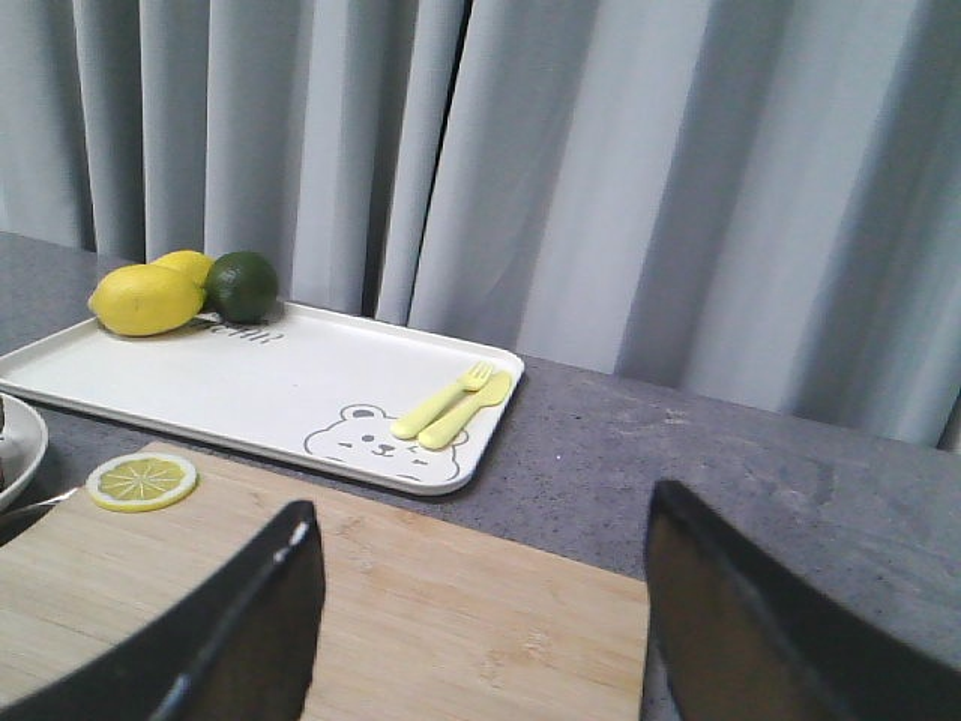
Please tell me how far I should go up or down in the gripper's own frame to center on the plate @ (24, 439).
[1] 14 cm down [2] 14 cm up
1
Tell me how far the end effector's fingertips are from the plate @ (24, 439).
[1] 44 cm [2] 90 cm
1
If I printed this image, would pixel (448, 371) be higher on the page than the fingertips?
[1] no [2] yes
2
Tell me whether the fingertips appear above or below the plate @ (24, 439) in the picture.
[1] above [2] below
2
